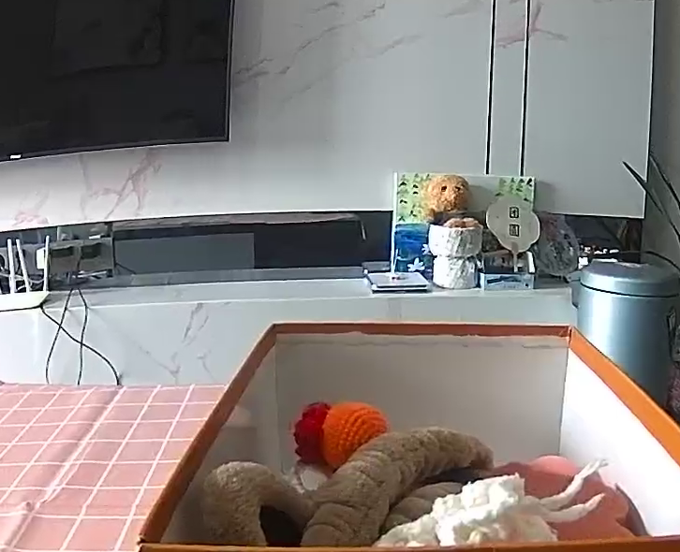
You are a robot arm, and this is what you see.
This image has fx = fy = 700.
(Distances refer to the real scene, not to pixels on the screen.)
Straight-line distance, point <673, 257> to point <482, 274>: 0.6 m.
distance from point <220, 532> to point <341, 142> is roughly 1.7 m
In terms of distance to the camera, between point <241, 53> and point <220, 532> the larger belongs to point <241, 53>.
In this image, the depth of point <482, 274> is roughly 1.8 m.
The camera is separated from point <673, 257> by 1.9 m.
From the lens, point <341, 142> is about 1.8 m away.
The z-distance from the camera to point <182, 330> is 1.7 m.
Measured from the camera, point <500, 251> is 1.8 m away.
